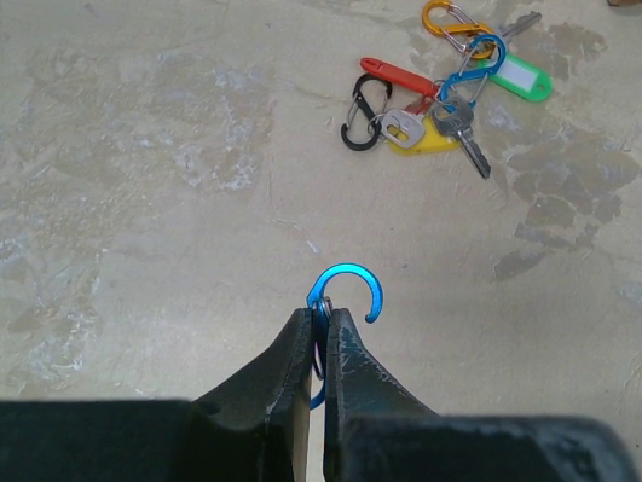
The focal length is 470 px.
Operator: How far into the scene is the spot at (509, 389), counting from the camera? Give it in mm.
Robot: 257
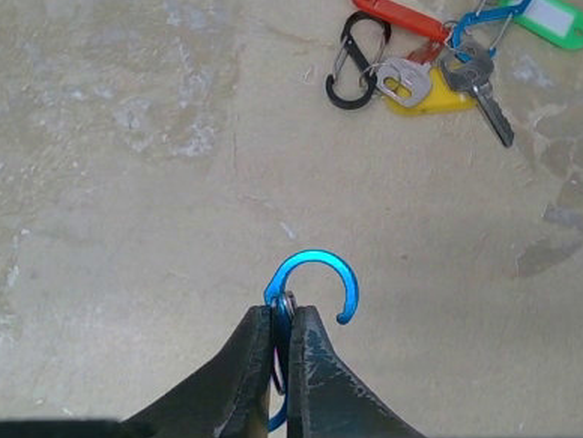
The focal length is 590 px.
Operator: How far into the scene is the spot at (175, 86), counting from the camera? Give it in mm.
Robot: 271
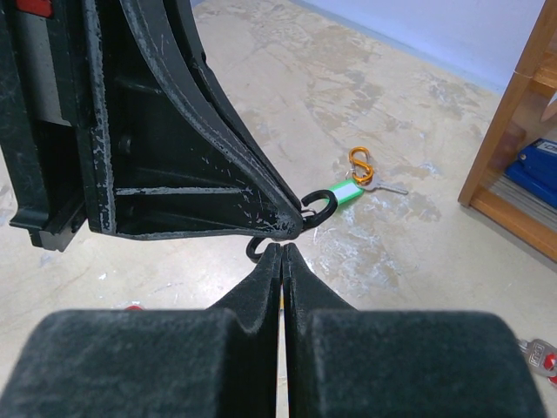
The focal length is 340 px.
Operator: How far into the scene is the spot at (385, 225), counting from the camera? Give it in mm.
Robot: 335
